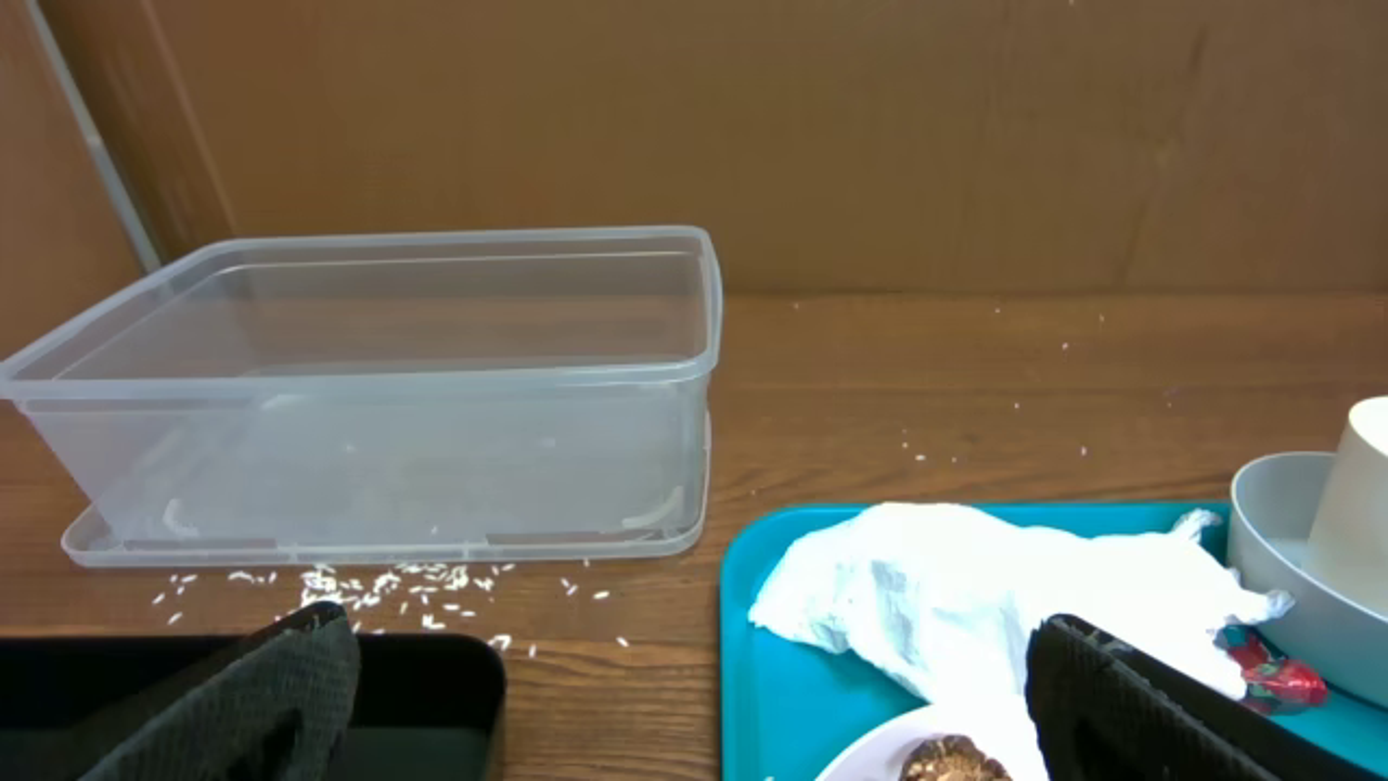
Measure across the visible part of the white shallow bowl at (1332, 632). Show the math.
Real size ≈ 9.7 cm
Opposite edges: (1264, 459), (1339, 685)
Size in pixels = √((1339 − 1264)² + (685 − 459)²) = 238 px
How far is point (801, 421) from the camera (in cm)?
44.0
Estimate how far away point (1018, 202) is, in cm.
56.2
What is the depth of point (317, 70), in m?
0.543
